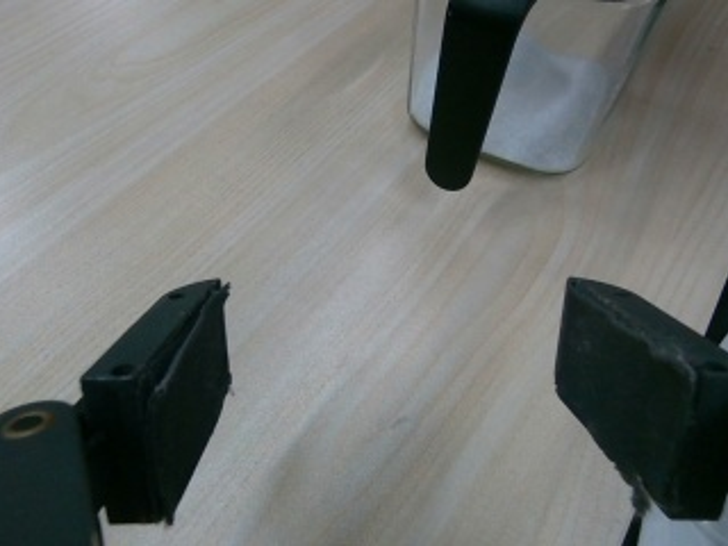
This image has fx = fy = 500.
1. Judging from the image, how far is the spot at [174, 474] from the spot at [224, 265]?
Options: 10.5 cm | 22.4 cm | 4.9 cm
10.5 cm
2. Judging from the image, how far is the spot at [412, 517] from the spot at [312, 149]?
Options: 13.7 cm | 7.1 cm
13.7 cm
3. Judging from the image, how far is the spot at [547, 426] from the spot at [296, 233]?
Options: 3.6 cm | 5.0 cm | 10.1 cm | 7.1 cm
10.1 cm
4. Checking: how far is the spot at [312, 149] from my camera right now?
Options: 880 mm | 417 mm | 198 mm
198 mm
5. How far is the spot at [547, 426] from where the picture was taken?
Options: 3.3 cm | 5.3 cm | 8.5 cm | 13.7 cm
13.7 cm
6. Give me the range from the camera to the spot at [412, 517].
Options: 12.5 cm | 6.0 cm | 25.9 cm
12.5 cm
